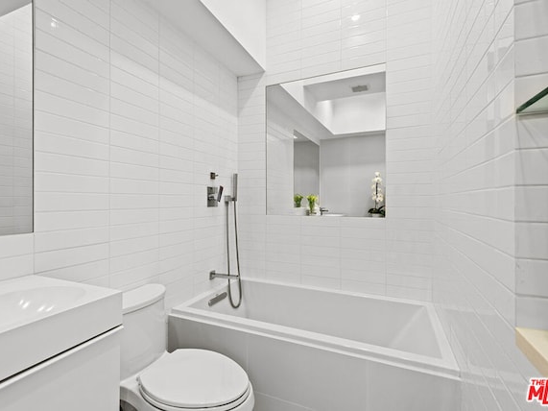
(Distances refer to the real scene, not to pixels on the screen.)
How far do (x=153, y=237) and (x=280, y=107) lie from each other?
1.60m

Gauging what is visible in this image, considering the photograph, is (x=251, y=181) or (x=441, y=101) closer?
(x=441, y=101)

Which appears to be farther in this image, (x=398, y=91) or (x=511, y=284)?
(x=398, y=91)

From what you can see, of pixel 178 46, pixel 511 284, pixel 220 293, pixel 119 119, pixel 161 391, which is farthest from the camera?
pixel 220 293

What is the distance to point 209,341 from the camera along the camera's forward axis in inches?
70.9

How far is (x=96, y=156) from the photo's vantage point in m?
1.46

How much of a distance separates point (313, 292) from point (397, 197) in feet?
3.26

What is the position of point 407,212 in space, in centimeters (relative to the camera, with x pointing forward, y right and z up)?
(222, 99, -5)

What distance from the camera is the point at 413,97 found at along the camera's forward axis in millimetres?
2194

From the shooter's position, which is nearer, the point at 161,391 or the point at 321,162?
the point at 161,391

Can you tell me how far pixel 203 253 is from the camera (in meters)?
2.31

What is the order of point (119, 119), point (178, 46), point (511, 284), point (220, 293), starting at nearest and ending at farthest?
point (511, 284), point (119, 119), point (178, 46), point (220, 293)

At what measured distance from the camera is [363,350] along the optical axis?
1.47 meters

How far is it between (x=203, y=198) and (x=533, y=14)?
2024mm

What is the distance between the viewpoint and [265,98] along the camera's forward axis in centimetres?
267

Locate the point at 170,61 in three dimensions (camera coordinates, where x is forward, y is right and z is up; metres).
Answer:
(1.96, -0.70, 0.96)

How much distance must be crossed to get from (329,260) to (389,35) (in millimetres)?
1789

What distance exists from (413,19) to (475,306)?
208 centimetres

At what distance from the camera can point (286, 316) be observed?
2.49m

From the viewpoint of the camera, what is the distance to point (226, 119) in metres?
2.60

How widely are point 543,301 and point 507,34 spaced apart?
1.90 feet

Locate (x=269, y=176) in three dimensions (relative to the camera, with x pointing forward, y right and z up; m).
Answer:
(2.69, -0.05, 0.27)

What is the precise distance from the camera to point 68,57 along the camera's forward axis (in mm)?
1327
